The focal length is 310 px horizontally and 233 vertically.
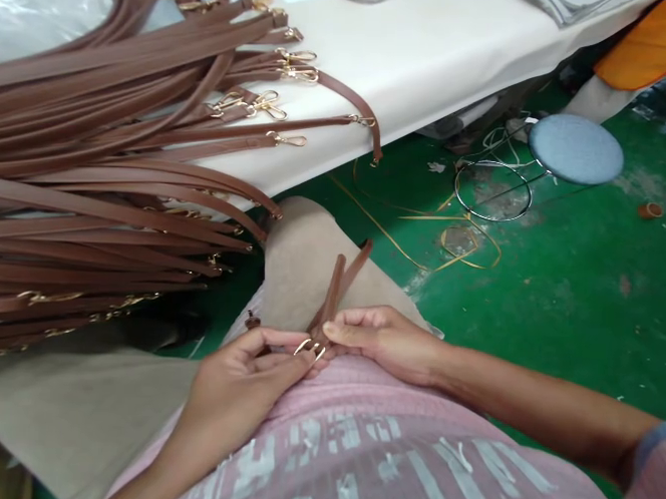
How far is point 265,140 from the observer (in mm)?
311

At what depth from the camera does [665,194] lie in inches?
48.89

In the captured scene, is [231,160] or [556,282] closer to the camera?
[231,160]

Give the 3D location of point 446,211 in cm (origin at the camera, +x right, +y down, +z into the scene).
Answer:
(42.2, -18.4, 110.4)

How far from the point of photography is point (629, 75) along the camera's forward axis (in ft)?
2.02

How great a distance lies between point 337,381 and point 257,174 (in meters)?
0.29

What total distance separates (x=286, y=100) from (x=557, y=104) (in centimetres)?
175.6

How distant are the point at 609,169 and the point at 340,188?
829mm

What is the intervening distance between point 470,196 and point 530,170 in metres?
0.36

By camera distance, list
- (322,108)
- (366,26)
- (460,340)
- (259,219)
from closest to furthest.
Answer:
(322,108)
(366,26)
(259,219)
(460,340)

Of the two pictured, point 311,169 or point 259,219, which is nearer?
point 311,169

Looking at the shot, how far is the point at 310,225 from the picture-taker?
0.54 meters

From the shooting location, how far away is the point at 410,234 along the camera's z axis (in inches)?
42.37

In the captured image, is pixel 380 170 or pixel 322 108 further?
pixel 380 170

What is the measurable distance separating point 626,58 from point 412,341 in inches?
43.42

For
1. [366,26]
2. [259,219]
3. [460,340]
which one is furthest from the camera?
[460,340]

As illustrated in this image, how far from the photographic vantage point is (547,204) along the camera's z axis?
115.7cm

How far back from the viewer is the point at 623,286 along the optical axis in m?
1.15

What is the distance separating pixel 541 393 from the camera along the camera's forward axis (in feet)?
0.92

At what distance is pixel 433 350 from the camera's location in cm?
29.9

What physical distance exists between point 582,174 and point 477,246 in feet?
1.64

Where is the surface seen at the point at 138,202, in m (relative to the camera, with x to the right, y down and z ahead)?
(-0.167, -0.058, 0.311)

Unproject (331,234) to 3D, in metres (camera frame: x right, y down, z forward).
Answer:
(0.000, -0.035, 0.524)
